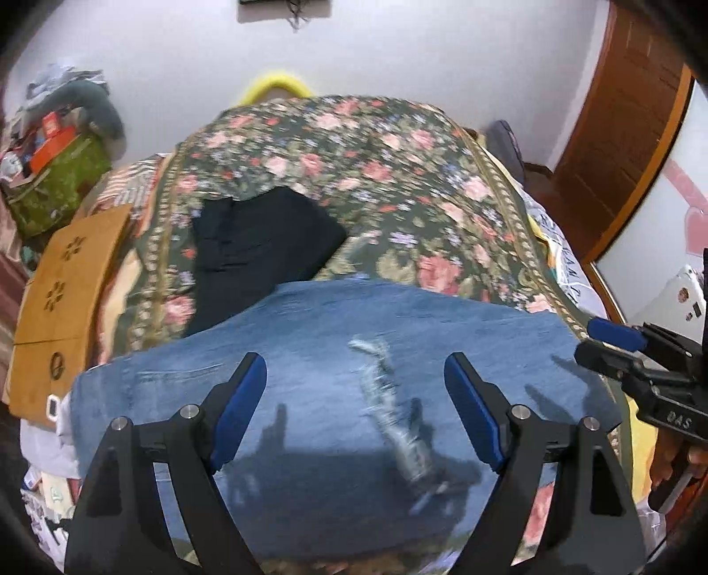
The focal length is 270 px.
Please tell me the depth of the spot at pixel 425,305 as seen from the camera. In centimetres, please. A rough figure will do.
about 26 centimetres

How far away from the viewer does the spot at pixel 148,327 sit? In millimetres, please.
about 282 millimetres

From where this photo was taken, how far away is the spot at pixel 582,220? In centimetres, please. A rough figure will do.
about 144 centimetres

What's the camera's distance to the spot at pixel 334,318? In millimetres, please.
about 239 millimetres

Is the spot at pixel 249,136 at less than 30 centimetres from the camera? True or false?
false

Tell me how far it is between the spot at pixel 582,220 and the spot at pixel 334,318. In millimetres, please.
about 2140 millimetres

